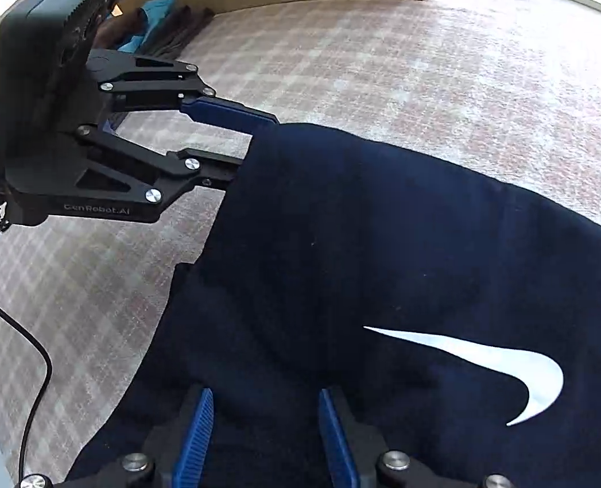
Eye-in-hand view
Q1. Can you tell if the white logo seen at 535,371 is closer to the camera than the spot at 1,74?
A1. nope

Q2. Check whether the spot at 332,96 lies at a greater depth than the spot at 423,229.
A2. yep

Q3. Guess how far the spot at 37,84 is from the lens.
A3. 9.9 centimeters

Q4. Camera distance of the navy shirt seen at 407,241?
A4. 13.4 centimeters

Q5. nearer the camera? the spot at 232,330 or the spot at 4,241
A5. the spot at 232,330

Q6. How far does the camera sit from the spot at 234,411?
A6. 12.7 centimeters

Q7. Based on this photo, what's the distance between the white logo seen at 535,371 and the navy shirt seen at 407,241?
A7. 7.5 centimeters

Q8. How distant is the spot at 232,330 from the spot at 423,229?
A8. 8.7 centimeters

